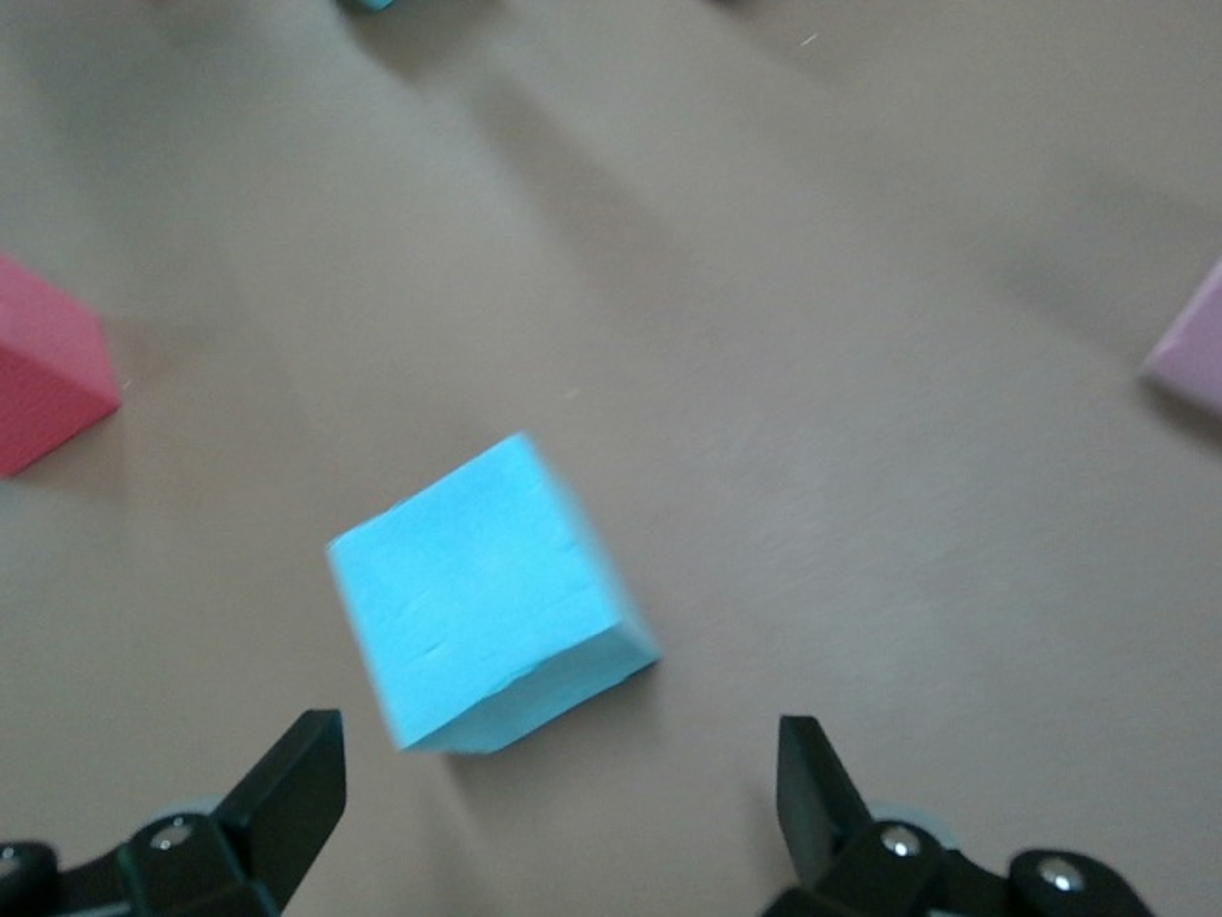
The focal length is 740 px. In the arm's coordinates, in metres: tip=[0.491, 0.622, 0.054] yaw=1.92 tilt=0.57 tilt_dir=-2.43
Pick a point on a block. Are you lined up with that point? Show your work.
Block: at (491, 593)
Spot straight below the gripper: (625, 742)
Error right in the image: about -0.020 m
Error up in the image: about 0.032 m
Image right, in the arm's axes = (cos(yaw), sin(yaw)) = (cos(1.92), sin(1.92)) = (-0.342, 0.940)
Image up, in the arm's axes = (-sin(yaw), cos(yaw)) = (-0.940, -0.342)
Move = error right * image right + error up * image up = -0.020 * (-0.342, 0.940) + 0.032 * (-0.940, -0.342) = (-0.023, -0.030) m
Goal = tip + move = (0.491, 0.622) + (-0.023, -0.030) = (0.468, 0.592) m
Length of the move = sqrt((-0.023)^2 + (-0.030)^2) = 0.038 m
Lined up (within 0.02 m)? 0.038 >= 0.02, so no
